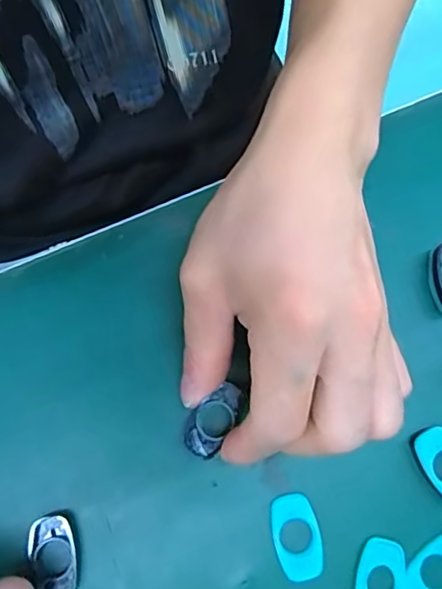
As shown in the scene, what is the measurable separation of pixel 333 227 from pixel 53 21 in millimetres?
169

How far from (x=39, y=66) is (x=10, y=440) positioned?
0.587 ft

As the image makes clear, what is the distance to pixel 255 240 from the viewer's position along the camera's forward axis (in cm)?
18.7

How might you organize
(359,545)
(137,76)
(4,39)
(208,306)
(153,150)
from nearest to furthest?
(208,306) → (359,545) → (4,39) → (137,76) → (153,150)

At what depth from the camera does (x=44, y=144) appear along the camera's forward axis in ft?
0.982

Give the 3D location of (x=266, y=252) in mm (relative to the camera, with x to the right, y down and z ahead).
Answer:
(15, -14, 182)

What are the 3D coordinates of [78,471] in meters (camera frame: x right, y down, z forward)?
(-0.062, 0.076, 0.233)

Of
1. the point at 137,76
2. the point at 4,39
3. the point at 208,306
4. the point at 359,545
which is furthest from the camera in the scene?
the point at 137,76

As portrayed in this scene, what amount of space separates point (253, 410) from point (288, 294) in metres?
0.044

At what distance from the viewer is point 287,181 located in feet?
0.629

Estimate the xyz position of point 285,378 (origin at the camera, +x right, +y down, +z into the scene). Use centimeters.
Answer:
(2.1, 2.7, 17.7)

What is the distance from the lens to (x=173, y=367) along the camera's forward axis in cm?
24.5

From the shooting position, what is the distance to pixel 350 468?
0.752ft

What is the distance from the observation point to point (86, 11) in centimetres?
25.8

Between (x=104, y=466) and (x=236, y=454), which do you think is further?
(x=104, y=466)

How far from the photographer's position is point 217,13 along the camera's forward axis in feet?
0.920

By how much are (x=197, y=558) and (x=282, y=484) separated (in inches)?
1.81

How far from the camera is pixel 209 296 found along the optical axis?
0.653 ft

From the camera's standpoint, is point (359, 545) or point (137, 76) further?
point (137, 76)

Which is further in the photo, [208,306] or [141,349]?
[141,349]

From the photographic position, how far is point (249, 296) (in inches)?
7.24

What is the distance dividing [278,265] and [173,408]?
9.5 centimetres

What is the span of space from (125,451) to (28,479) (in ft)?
0.137
